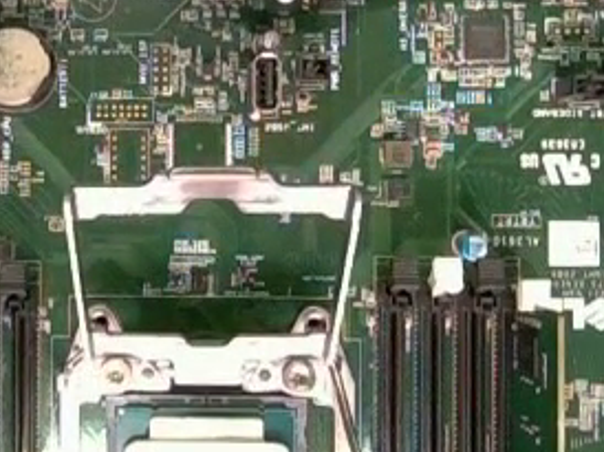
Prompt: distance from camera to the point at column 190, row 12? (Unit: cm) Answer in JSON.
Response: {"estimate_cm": 22.5}

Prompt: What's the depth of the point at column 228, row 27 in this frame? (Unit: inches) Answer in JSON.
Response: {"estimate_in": 8.9}

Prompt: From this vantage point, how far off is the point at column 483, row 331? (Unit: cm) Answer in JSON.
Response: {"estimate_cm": 23.1}

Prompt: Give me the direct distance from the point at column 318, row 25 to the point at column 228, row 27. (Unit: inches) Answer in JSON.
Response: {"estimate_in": 0.9}

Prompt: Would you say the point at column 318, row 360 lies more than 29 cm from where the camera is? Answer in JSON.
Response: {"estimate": false}

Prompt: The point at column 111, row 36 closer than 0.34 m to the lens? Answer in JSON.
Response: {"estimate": true}

